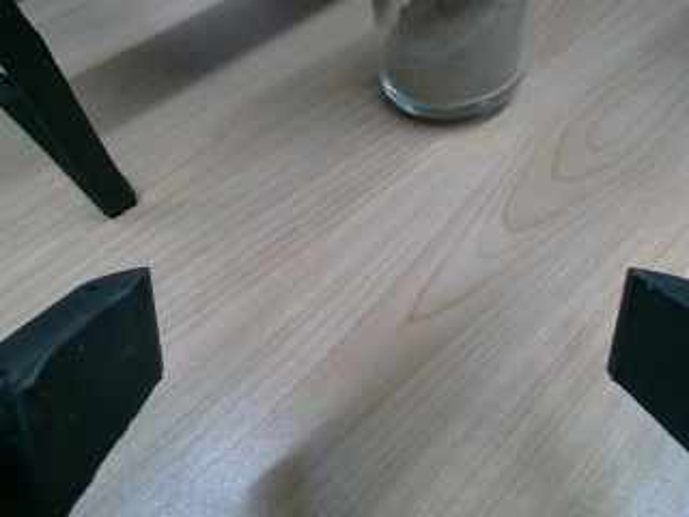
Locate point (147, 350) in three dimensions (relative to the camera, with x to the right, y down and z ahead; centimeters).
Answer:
(-3.7, 1.7, 8.8)

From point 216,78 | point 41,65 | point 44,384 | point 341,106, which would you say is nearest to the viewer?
point 44,384

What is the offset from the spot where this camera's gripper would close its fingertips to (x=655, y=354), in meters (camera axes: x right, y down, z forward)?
(0.049, 0.010, -0.029)

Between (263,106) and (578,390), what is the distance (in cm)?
22.6

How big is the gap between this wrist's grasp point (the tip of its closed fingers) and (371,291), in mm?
72

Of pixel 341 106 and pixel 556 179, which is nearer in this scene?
pixel 556 179

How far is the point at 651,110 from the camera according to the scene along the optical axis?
236 millimetres

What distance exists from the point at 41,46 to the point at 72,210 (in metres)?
0.089

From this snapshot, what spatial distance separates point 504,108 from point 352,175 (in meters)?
0.094

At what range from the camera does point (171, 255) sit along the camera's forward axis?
211 millimetres

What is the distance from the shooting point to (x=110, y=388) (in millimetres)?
76

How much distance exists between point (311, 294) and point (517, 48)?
158 mm

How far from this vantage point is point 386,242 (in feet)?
0.659

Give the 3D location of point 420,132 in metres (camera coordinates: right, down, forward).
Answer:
(0.040, -0.066, 0.247)

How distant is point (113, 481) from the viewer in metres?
0.148

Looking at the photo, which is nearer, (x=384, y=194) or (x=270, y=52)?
(x=384, y=194)

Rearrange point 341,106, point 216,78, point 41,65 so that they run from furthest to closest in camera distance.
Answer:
point 216,78, point 341,106, point 41,65

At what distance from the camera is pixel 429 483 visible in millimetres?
138

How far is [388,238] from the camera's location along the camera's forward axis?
20.2cm

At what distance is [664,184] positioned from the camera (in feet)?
0.668

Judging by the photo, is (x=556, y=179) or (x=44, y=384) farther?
(x=556, y=179)

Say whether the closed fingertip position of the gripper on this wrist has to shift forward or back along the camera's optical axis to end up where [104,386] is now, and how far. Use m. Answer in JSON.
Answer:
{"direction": "back", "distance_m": 0.039}

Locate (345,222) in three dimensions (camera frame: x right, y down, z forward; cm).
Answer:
(0.0, -1.6, 21.1)

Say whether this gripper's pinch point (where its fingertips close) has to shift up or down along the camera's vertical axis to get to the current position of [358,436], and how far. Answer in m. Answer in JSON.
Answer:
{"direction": "down", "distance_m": 0.049}

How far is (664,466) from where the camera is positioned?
134mm

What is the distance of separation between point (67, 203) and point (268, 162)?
0.109m

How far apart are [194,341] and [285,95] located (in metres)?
0.172
